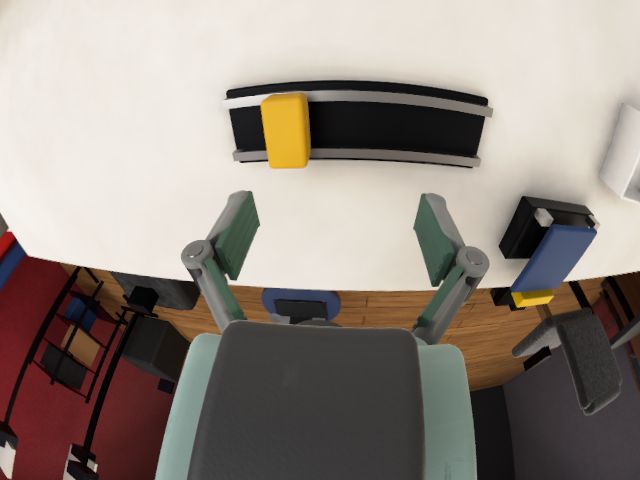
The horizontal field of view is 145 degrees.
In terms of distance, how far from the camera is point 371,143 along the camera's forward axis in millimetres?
196

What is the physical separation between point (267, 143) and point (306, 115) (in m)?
0.035

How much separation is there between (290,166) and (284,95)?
0.054m

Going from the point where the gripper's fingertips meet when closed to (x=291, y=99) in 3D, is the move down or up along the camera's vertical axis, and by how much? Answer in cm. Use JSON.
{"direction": "up", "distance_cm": 7.7}

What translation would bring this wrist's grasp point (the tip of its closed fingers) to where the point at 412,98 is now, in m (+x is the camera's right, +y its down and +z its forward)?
(0.060, -0.090, 0.024)

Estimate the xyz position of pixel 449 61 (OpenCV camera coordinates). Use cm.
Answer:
(10.2, -14.1, 14.6)

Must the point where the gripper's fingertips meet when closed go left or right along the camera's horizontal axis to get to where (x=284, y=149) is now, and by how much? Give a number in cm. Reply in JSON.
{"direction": "left", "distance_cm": 3.4}

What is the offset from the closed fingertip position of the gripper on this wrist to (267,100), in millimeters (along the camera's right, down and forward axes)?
(-44, -78, 15)

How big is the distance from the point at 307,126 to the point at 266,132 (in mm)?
32

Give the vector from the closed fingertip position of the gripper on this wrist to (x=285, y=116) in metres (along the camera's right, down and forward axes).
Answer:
(-0.032, -0.068, 0.021)

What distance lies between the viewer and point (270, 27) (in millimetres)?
141

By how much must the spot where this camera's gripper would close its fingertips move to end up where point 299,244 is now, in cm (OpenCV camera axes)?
(-3.2, 2.1, 15.7)

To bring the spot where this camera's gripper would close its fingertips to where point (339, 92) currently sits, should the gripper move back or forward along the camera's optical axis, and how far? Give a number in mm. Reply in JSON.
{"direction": "forward", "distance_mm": 28}

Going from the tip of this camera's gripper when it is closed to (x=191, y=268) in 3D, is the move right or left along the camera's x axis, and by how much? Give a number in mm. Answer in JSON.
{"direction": "left", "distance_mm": 62}

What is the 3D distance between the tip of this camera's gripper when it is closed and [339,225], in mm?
134

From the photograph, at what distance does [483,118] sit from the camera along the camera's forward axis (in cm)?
16.6

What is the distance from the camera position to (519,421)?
285.5 centimetres

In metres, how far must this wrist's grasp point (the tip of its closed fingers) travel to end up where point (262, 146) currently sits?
0.112

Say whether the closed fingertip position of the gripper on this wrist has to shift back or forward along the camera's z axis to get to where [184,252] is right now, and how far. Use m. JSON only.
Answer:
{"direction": "back", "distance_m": 0.037}

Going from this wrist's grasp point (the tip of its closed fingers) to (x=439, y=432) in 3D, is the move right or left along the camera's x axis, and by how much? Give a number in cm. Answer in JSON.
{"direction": "right", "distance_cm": 1.6}
